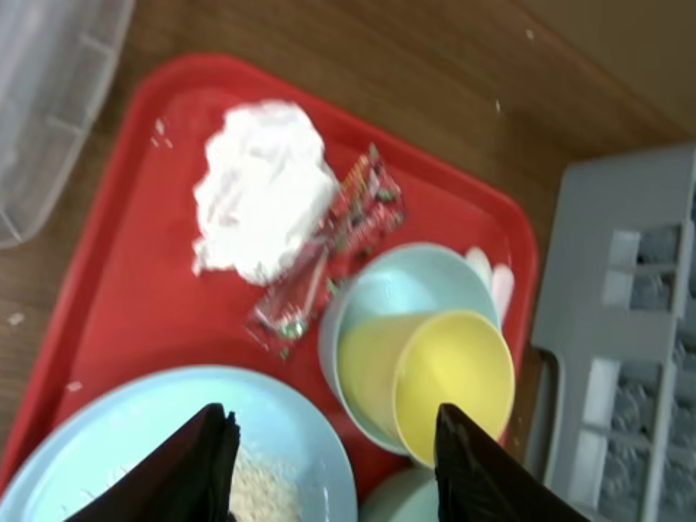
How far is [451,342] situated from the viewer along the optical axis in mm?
243

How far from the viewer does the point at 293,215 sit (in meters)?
0.26

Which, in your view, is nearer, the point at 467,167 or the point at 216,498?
the point at 216,498

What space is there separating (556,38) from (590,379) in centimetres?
29.3

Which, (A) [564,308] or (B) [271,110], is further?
(A) [564,308]

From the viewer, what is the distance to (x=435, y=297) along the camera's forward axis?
1.023 ft

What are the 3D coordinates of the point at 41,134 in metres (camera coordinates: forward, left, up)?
(0.226, 0.151, 0.062)

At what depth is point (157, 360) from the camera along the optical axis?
249 mm

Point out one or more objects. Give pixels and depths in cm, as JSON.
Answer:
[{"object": "napkin", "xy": [257, 189], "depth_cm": 25.9}, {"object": "wrapper", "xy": [342, 231], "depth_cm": 28.6}]

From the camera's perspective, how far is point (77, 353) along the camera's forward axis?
0.23 m

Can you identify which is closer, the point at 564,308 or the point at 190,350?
the point at 190,350

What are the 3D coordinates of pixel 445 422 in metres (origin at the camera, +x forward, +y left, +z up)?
(0.087, -0.018, -0.030)

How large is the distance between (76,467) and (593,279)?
35.3 cm

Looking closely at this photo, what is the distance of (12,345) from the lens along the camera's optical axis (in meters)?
0.22

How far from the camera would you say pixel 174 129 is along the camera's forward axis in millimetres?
260

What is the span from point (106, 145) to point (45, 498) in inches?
6.95

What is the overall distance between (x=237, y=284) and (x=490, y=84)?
10.22 inches

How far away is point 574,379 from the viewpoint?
341 mm
